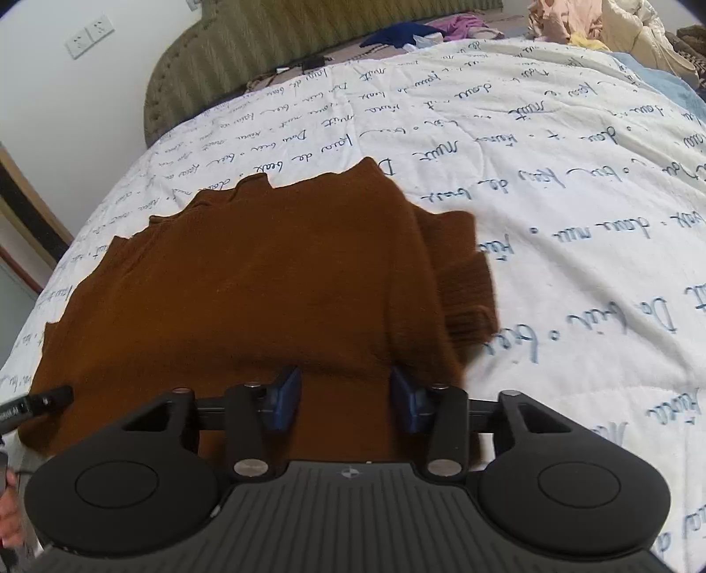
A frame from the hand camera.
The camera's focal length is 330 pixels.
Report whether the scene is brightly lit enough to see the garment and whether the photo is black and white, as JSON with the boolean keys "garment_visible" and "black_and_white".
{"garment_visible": true, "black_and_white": false}

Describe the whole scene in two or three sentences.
A brown garment is laid out on a bed covered with a white sheet printed with blue handwriting-style text. Behind it are an olive-green headboard and a pile of assorted fabrics and clothes near the far edge of the bed. A black gripper fills the bottom of the view, and part of a hand shows at the lower left.

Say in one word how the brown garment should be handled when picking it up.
Gently

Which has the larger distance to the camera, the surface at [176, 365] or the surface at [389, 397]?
the surface at [176, 365]

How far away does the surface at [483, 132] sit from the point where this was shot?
281 mm

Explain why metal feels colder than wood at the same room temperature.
Metal conducts heat away from your skin faster than wood does.

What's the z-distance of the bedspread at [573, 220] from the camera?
187 mm

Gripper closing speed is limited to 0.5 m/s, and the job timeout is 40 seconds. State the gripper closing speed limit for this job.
0.5 m/s

